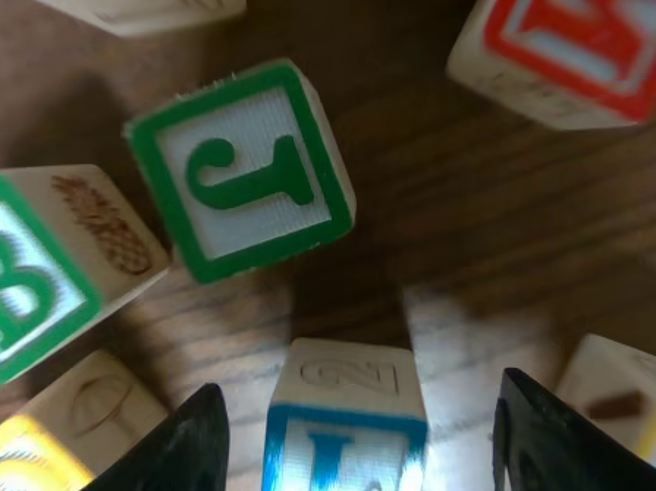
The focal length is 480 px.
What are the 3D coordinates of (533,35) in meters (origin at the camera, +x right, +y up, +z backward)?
(0.032, 0.032, -0.072)

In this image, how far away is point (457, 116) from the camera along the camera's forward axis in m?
0.10

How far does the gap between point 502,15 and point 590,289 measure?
69mm

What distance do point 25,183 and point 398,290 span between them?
0.255ft

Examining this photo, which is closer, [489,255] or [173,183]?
[173,183]

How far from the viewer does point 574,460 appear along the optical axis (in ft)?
0.20

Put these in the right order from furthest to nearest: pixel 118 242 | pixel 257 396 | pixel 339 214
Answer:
pixel 257 396 → pixel 118 242 → pixel 339 214

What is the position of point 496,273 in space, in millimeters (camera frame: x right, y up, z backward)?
(40, -7, -110)

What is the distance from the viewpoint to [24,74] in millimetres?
109

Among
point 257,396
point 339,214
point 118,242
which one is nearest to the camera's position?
point 339,214

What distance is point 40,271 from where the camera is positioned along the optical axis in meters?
0.09

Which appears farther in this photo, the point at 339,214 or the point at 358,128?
the point at 358,128

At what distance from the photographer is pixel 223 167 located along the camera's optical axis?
0.08 metres

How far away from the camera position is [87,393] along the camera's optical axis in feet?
0.35

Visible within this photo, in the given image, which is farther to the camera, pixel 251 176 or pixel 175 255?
pixel 175 255

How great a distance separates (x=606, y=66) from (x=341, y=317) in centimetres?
7.4

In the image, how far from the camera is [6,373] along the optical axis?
0.09m

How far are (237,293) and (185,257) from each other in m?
0.04

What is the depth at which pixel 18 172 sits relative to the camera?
86mm

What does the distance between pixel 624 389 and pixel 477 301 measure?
35 millimetres

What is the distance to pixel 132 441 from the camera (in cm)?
10.8

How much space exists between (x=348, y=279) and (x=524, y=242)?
0.04m

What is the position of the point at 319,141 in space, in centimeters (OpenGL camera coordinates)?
(-0.1, 1.7, -7.7)
